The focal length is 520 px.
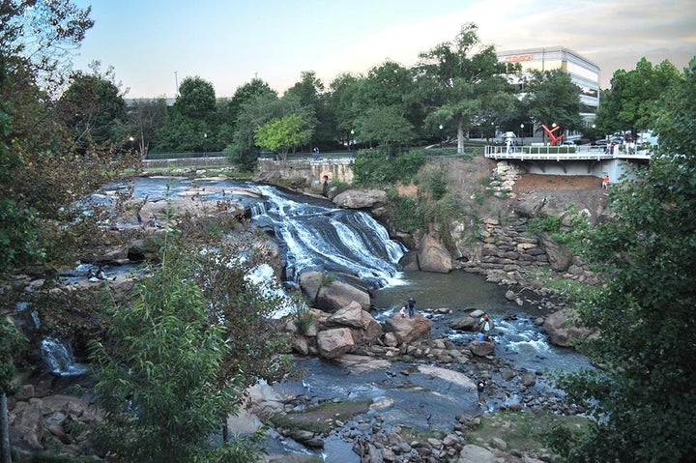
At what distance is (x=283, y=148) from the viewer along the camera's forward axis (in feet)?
169

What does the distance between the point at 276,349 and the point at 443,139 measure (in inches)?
2013

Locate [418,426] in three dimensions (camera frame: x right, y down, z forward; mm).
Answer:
(2171, 6050, 16062)

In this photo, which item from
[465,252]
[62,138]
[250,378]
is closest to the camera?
[250,378]

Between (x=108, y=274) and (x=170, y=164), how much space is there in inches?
1533

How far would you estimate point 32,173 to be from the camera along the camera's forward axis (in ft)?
38.2

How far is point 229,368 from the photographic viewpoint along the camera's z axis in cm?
1105

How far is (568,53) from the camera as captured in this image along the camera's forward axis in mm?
78500

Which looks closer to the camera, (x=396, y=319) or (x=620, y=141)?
(x=396, y=319)

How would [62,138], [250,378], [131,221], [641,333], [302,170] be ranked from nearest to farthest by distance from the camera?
[641,333]
[250,378]
[62,138]
[131,221]
[302,170]

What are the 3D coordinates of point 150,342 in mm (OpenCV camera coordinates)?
(-3021, 1699, 7922)

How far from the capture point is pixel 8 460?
11.2m

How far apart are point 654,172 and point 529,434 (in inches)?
361

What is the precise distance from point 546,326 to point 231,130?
2029 inches

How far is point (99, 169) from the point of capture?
45.4ft

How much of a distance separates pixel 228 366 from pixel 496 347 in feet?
48.3

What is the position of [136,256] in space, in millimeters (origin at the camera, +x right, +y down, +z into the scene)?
(-10670, 1270, 26188)

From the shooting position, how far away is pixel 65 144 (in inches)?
546

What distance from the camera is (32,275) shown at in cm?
1673

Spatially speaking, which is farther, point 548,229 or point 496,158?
point 496,158

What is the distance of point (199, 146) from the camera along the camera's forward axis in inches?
2586

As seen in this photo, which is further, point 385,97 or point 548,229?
point 385,97

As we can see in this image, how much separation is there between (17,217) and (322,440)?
9.91m
